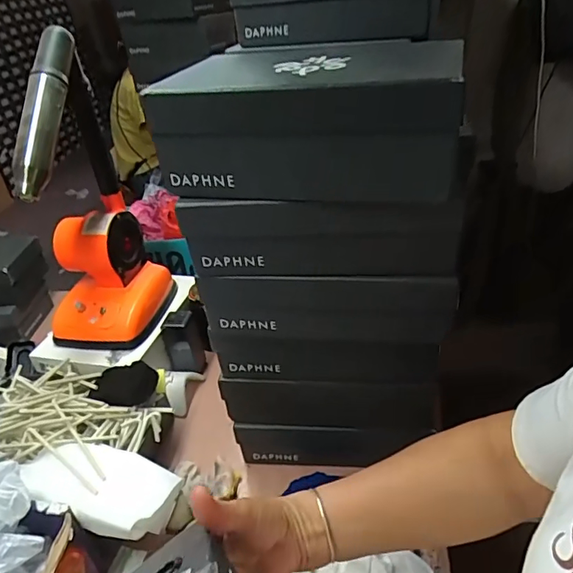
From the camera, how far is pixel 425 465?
39.5cm

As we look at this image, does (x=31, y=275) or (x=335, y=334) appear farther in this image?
(x=31, y=275)

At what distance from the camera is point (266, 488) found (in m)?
0.78

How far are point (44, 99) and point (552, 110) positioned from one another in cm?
89.7

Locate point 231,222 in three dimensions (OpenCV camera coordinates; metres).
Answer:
(-0.059, -0.068, 0.516)

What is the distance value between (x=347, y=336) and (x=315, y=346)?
0.05 metres

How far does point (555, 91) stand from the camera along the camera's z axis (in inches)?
35.58

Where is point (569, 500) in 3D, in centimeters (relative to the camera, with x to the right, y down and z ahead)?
(16.4, 12.4, 28.0)

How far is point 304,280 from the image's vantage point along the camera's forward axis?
0.55m

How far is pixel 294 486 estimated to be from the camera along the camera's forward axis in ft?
2.45

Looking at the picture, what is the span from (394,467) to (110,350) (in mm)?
615

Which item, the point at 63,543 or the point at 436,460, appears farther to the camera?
the point at 63,543

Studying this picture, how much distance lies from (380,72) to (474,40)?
40.5cm

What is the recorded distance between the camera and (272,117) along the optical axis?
43.6 centimetres

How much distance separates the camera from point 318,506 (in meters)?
0.41

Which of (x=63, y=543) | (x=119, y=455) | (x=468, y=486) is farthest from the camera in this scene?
(x=119, y=455)

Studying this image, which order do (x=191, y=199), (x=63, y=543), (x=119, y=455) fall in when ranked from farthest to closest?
(x=119, y=455)
(x=63, y=543)
(x=191, y=199)

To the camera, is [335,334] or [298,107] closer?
[298,107]

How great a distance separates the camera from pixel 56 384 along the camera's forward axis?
0.81 metres

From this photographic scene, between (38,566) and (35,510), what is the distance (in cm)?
6.5

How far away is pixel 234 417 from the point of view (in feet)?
2.40

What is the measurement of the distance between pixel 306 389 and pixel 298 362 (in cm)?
5.6

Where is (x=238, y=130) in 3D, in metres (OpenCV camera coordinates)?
(-0.044, -0.145, 0.452)
